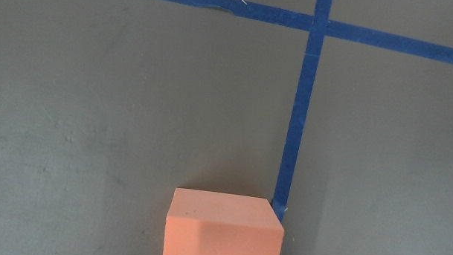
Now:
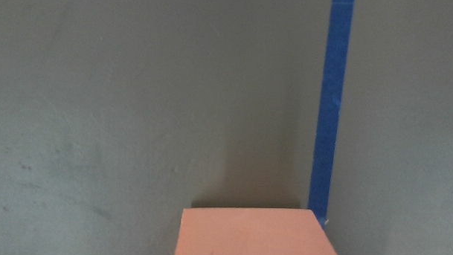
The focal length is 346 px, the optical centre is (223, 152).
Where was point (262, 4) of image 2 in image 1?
[258, 48]
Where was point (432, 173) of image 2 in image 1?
[364, 182]
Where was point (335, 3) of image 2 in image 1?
[307, 54]
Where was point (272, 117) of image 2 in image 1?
[255, 127]
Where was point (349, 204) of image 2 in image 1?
[303, 198]
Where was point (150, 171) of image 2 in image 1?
[161, 155]
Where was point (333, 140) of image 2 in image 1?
[296, 149]
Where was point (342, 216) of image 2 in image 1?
[297, 207]
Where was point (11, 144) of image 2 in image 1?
[60, 121]
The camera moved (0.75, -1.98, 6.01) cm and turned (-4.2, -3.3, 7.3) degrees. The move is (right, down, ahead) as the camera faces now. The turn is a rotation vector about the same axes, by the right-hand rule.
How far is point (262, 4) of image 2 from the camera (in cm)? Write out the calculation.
Match in image 1: (258, 48)
Lens distortion: small
Corrected for the turn = (258, 48) rotated by (4.2, 3.3, -7.3) degrees = (264, 14)
Shift in y = 14 - 4 = 10 px
Pixels from centre = 14 - 152 = -138 px
Depth = (focal length × move down - pixels from centre × move ahead) / shift = (346 × (-1.98) - (-138) × 6.01) / 10 = (-685.08 - (-829.38)) / 10 = 144.3 / 10 = 14.4 cm
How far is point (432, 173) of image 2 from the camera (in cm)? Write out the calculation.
Match in image 1: (364, 182)
Lens distortion: small
Corrected for the turn = (364, 182) rotated by (4.2, 3.3, -7.3) degrees = (389, 137)
Shift in x = 389 - 432 = -43 px
Pixels from centre = 389 - 223 = 166 px
Depth = (focal length × move right - pixels from centre × move ahead) / shift = (346 × 0.75 - 166 × 6.01) / (-43) = (259.5 - 997.66) / (-43) = -738.16 / (-43) = 17.2 cm
